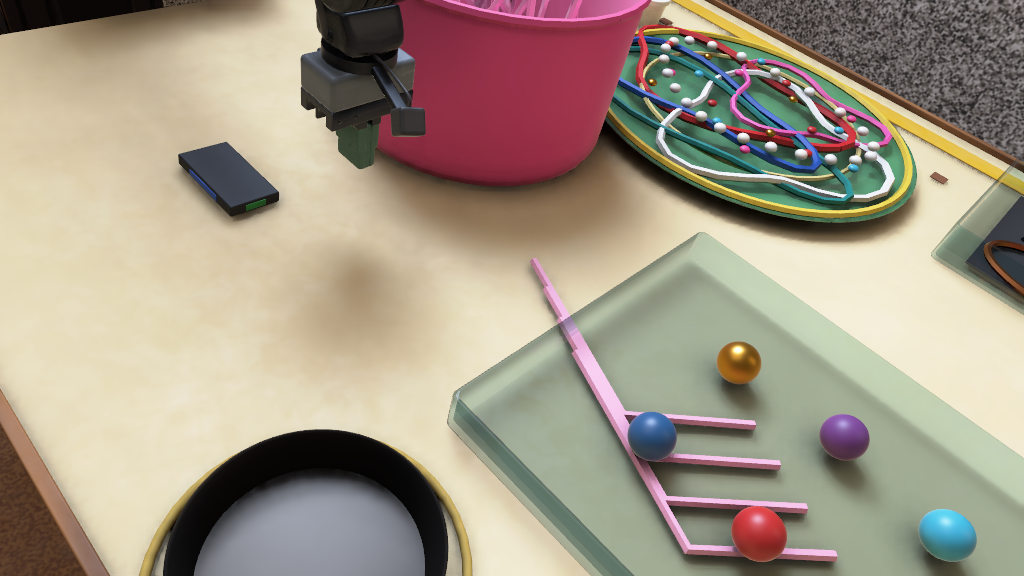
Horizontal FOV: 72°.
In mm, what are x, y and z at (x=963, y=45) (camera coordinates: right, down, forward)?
(1026, -551, 1591)

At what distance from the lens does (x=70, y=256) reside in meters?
0.684

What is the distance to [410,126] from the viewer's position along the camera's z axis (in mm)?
600

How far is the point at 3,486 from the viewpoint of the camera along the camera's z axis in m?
1.239

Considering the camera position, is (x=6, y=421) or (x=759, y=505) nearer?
(x=6, y=421)

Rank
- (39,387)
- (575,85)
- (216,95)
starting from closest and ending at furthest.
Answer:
(39,387), (575,85), (216,95)

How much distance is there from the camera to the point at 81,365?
23.76 inches

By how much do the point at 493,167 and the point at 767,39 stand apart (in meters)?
0.839

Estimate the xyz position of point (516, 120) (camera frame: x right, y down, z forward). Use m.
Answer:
(0.005, -0.195, 0.816)

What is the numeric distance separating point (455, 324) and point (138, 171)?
405mm

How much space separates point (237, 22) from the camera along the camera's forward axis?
105.6 centimetres

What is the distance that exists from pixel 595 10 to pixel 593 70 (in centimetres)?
24.3

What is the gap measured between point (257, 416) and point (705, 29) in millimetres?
1161

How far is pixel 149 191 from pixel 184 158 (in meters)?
0.053

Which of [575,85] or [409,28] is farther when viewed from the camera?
[575,85]

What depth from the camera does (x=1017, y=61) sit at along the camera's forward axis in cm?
153.3

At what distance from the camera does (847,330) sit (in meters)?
0.828

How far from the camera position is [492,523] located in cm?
57.4

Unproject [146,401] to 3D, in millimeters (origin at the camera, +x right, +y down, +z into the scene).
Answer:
(-309, 96, 591)

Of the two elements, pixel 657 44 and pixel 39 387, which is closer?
pixel 39 387

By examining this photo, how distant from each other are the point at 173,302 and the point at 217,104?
13.65 inches

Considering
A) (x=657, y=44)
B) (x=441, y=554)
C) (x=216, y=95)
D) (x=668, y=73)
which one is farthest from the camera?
(x=657, y=44)

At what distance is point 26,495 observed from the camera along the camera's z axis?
4.056ft
